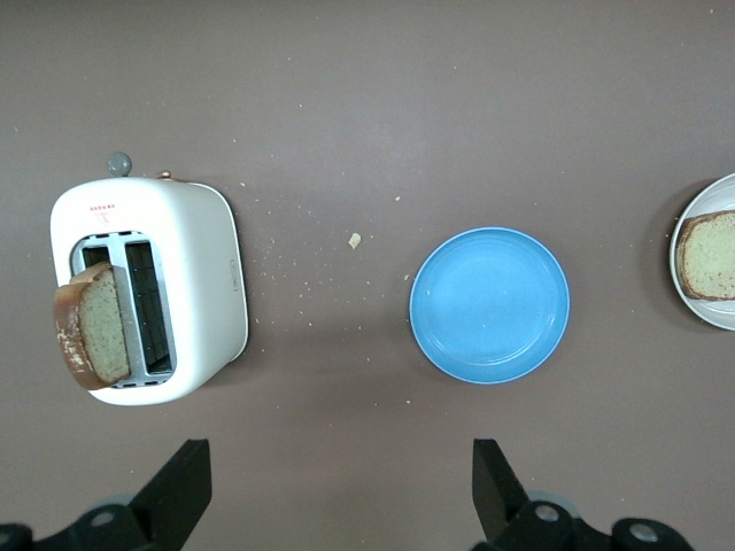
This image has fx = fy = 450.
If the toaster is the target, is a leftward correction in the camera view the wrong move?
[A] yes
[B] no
B
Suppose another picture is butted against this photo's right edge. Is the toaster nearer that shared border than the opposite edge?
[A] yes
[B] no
B
